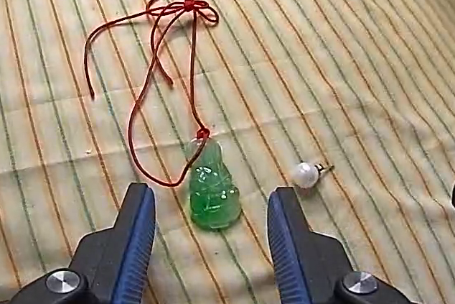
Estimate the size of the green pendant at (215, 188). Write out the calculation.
True span ≈ 3.1 cm
Edges: (215, 141), (215, 229)
Apparent span = 229 − 141 = 88 px
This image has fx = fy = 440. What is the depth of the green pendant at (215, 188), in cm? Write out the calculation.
Depth = focal length × true span / apparent span = 440 × 3.1 / 88 = 15.5 cm
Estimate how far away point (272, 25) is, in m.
0.189
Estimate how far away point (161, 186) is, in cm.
14.3
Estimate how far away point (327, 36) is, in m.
0.190
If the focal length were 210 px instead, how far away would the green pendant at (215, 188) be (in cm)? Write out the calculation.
Depth = focal length × true span / apparent span = 210 × 3.1 / 88 = 7.4 cm
